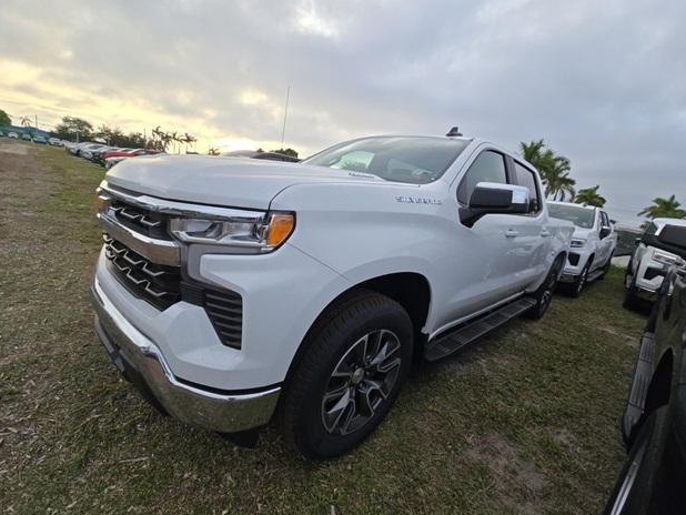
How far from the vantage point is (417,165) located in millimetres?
2591

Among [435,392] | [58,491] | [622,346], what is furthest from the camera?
[622,346]

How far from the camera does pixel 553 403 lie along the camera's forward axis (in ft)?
9.37

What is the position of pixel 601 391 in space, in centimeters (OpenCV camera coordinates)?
(225, 116, 317)

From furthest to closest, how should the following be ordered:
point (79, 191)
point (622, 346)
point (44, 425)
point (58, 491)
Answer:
point (79, 191), point (622, 346), point (44, 425), point (58, 491)

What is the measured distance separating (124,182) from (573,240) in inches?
267

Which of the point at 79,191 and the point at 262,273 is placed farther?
the point at 79,191

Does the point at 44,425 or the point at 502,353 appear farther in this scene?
the point at 502,353

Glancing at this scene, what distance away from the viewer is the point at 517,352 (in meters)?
3.66

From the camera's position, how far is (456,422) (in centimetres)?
244

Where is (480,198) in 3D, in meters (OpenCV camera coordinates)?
(0.85, -0.37, 2.26)

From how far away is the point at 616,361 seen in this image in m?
3.88

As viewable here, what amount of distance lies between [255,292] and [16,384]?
2019 millimetres

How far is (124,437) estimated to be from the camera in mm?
1988

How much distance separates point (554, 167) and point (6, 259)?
110ft

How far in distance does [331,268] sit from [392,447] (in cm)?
125

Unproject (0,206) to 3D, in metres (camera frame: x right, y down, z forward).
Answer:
(-6.27, -0.93, 6.81)

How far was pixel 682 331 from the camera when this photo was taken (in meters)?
1.50

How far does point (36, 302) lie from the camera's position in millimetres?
3266

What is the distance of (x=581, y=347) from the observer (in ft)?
13.4

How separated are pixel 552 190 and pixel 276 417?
111 feet

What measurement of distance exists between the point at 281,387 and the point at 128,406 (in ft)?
4.13

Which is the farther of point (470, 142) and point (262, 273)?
point (470, 142)
